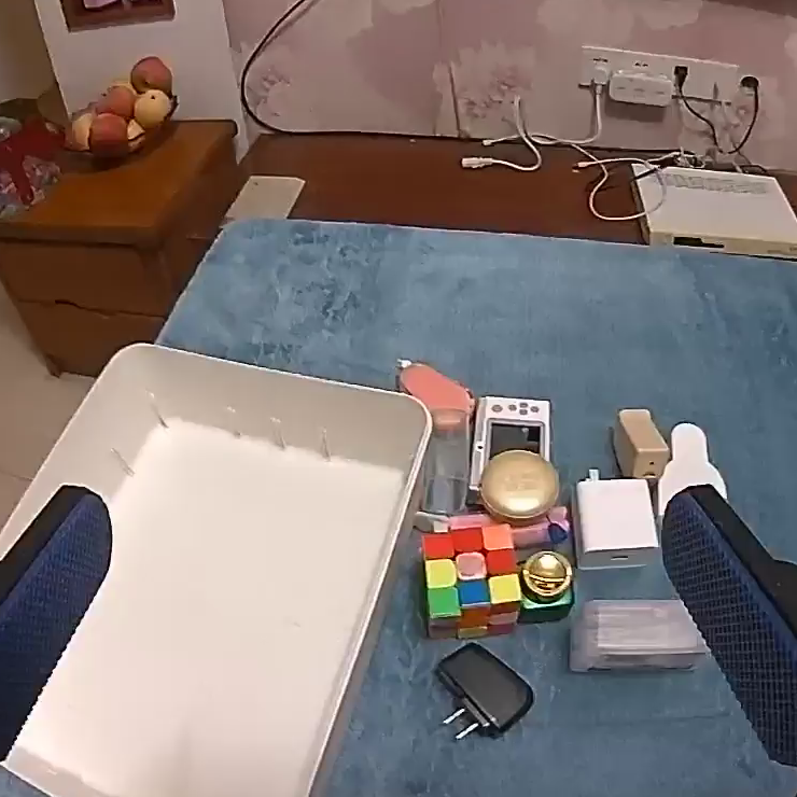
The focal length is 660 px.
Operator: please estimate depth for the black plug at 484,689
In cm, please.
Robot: 33.6 cm
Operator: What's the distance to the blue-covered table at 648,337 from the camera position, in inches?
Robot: 21.1 in
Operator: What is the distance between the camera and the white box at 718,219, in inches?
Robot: 42.1 in
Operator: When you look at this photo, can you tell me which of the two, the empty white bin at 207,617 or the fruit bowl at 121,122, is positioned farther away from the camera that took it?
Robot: the fruit bowl
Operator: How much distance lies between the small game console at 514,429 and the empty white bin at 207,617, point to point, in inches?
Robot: 9.8 in
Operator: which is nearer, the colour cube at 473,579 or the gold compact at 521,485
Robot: the colour cube
